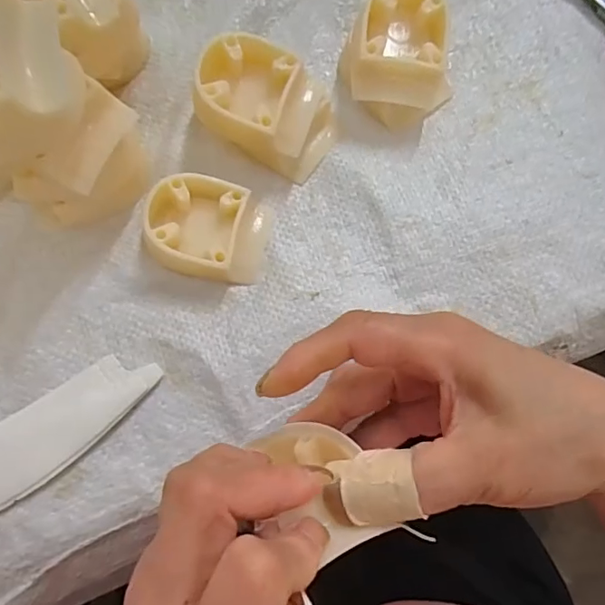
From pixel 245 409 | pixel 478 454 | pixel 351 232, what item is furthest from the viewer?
pixel 351 232

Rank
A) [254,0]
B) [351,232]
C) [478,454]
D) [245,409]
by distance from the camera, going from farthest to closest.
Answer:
[254,0] → [351,232] → [245,409] → [478,454]

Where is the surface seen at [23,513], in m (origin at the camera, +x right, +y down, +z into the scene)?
(-0.128, 0.097, 0.237)

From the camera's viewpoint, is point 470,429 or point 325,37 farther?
point 325,37

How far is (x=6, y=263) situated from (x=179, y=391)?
0.372 ft

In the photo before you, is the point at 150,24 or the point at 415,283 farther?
the point at 150,24

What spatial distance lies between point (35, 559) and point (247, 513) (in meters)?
0.15

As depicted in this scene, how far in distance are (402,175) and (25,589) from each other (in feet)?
0.91

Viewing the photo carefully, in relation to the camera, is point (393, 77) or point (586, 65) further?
point (586, 65)

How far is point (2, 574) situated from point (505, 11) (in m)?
0.40

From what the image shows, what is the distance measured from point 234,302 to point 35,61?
132 mm

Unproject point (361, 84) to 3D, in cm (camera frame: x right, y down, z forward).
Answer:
(3.1, -11.4, 26.8)

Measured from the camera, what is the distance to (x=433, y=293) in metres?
0.27

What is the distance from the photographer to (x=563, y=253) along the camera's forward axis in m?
0.27

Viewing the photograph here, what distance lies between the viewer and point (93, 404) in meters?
0.24

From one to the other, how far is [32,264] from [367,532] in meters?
0.21

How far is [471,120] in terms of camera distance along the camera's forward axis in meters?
0.29

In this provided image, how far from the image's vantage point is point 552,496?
0.537 feet

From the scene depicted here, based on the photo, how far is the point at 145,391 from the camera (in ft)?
0.81

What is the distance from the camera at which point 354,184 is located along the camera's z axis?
280 mm

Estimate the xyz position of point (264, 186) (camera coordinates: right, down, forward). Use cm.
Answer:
(-2.0, -6.3, 28.1)

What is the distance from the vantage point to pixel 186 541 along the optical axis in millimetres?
144

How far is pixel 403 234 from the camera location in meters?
0.27
